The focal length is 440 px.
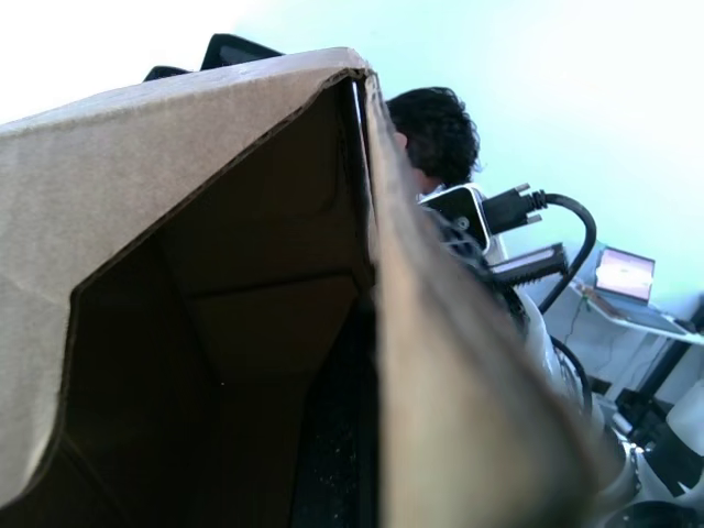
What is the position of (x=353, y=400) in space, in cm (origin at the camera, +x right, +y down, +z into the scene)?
(0.1, 2.2, 6.8)

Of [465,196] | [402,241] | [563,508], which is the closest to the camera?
[563,508]

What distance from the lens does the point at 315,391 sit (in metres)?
0.072

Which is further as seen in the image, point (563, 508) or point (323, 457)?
point (323, 457)

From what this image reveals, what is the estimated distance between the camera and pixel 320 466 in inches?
2.47

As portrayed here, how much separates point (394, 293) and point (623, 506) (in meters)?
0.351

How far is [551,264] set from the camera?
18.6 cm

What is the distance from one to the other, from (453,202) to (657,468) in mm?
247

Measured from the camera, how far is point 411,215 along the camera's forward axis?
2.46 inches

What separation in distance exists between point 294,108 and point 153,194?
0.021m

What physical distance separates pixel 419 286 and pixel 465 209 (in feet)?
0.620

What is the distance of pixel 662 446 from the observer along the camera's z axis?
0.995 ft

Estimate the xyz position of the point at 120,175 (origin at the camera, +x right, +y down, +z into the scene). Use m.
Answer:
(-0.030, -0.011, 0.056)

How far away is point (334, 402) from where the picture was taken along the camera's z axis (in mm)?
68

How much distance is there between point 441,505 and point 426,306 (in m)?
0.023

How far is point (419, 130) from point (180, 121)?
885 mm

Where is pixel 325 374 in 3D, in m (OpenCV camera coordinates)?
(-0.004, 0.019, 0.073)

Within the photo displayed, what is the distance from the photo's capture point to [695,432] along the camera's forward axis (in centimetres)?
28.4

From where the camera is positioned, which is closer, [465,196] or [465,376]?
[465,376]

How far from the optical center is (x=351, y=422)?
0.065m

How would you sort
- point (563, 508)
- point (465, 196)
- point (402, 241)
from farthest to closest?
1. point (465, 196)
2. point (402, 241)
3. point (563, 508)

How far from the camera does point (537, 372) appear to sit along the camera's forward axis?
0.047 metres
